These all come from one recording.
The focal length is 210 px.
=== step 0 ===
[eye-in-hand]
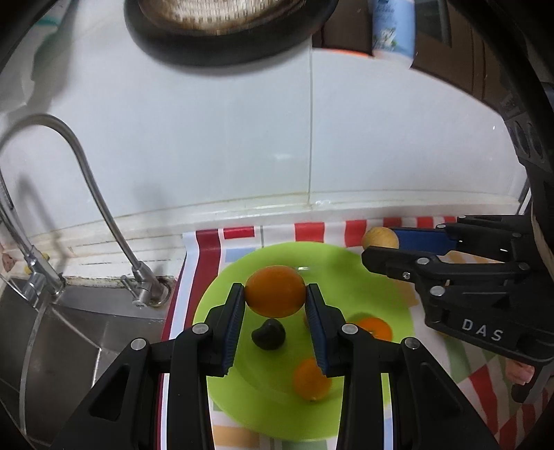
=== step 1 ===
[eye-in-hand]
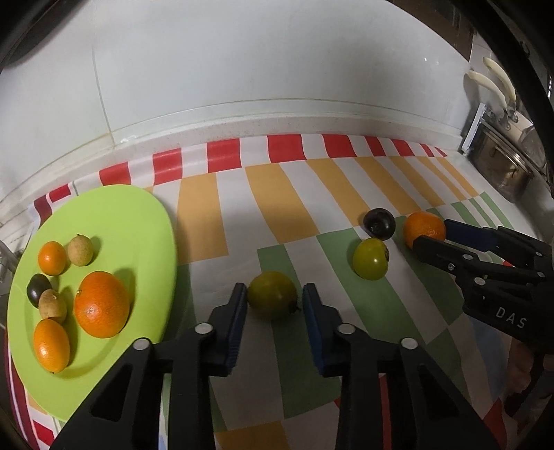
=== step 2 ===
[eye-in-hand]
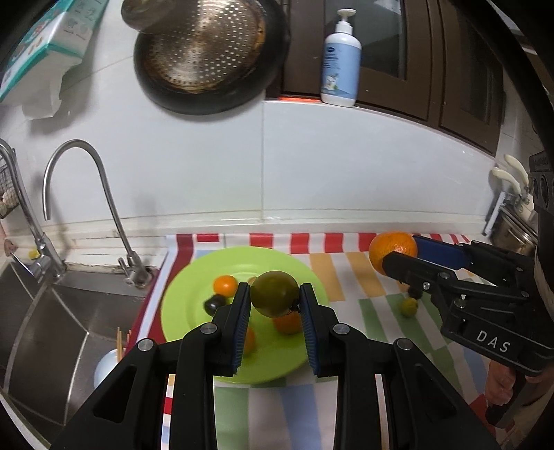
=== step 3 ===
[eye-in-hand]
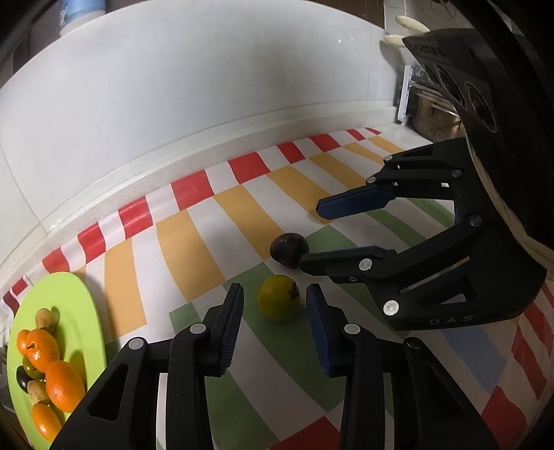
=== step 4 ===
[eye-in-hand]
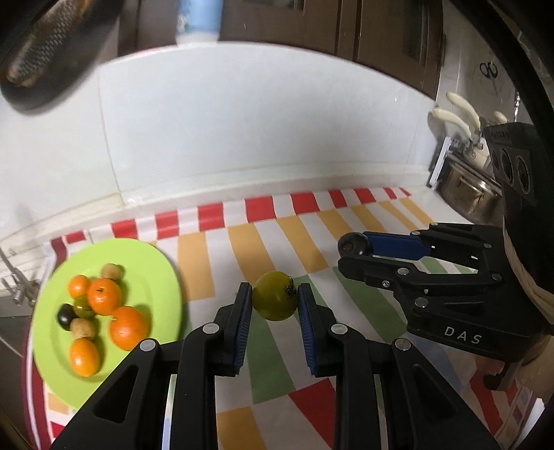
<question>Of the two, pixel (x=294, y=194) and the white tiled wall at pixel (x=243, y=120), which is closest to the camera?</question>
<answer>The white tiled wall at pixel (x=243, y=120)</answer>
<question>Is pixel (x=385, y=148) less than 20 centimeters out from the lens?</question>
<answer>No</answer>
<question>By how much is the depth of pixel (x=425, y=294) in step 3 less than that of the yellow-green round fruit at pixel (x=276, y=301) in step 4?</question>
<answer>5 centimeters</answer>
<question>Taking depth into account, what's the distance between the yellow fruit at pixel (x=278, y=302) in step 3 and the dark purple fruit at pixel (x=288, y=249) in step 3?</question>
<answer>4 centimeters</answer>
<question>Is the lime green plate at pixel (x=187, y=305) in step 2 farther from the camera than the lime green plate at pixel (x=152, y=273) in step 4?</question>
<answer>Yes</answer>
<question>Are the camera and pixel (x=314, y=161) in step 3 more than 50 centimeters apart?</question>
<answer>No</answer>
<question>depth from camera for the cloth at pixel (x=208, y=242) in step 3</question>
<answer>18 centimeters</answer>
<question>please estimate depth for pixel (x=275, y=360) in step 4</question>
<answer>16 centimeters</answer>
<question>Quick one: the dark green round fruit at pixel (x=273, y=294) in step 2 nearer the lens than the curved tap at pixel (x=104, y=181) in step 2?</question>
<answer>Yes</answer>
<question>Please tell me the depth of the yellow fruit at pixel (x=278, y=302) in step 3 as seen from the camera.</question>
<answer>12 centimeters</answer>
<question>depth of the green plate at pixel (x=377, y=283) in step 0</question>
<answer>21 centimeters</answer>
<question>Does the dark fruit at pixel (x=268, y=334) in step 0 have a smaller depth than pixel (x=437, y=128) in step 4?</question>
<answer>Yes</answer>
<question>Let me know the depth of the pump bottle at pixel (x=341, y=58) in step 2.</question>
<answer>23 centimeters</answer>
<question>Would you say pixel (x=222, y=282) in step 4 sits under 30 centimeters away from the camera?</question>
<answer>Yes</answer>
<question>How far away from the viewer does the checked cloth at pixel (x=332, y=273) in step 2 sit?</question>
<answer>33 centimeters</answer>
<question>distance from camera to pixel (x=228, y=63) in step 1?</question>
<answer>16 centimeters</answer>
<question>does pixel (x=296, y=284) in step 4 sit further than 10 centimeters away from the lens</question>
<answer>Yes</answer>
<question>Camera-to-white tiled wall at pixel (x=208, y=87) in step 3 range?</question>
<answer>19 centimeters</answer>
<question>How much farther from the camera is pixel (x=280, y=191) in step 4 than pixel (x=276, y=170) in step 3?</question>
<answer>7 centimeters</answer>
